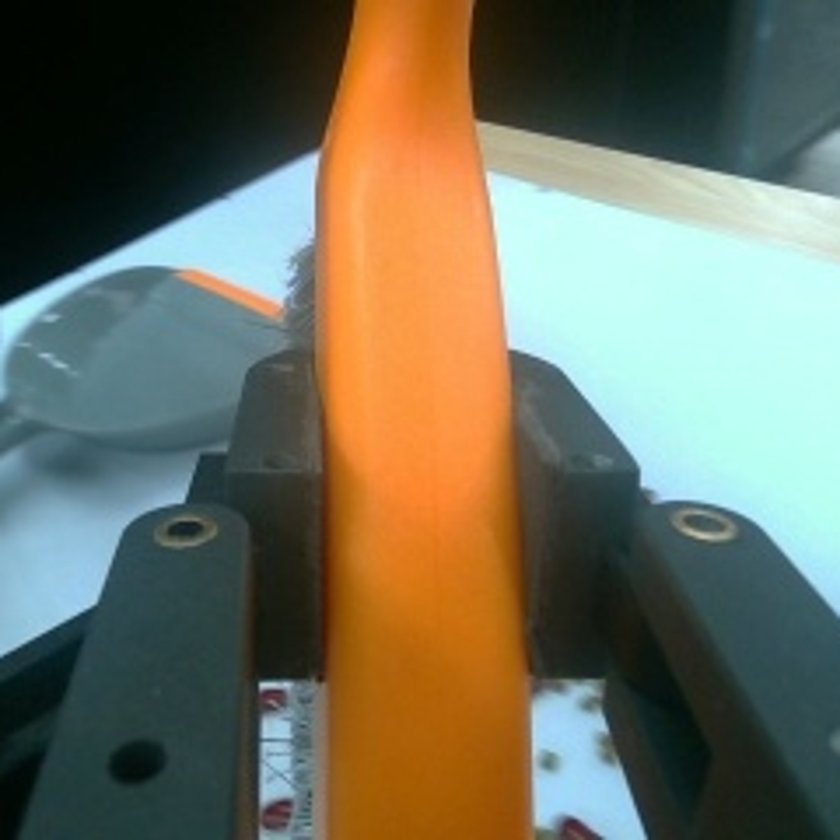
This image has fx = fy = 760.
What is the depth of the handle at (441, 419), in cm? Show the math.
Real span ≈ 2.1 cm
Edge pixels: (324, 421), (513, 418)
Span in the image = √((513 − 324)² + (421 − 418)²) = 189 px
Distance from the camera = focal length × real span ÷ span in the image = 760 × 2.1 ÷ 189 = 8.4 cm
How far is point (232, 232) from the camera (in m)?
0.517
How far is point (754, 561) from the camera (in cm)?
6.7
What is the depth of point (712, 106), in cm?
141.7
